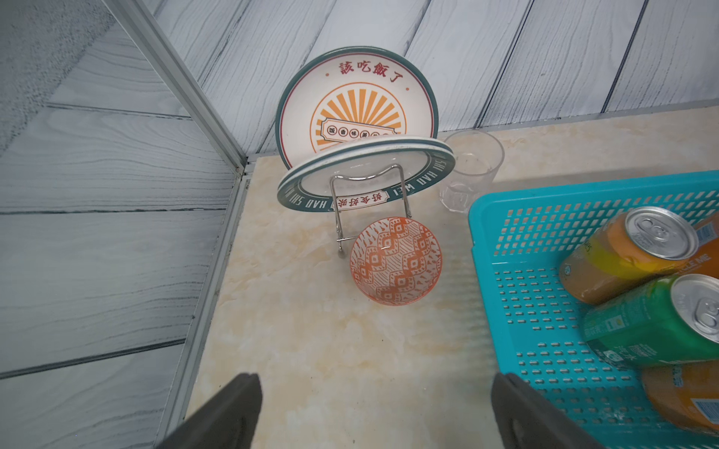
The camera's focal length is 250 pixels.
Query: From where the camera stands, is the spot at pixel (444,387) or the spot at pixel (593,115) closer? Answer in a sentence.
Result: The spot at pixel (444,387) is nearer the lens.
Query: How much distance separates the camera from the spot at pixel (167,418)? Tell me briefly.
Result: 34.9 cm or so.
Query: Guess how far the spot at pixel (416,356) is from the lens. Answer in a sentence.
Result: I'd say 31.1 cm.
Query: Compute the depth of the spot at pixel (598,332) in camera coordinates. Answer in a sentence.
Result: I'd say 27.1 cm.
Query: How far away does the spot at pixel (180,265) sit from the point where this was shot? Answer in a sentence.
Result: It's about 40.0 cm away.
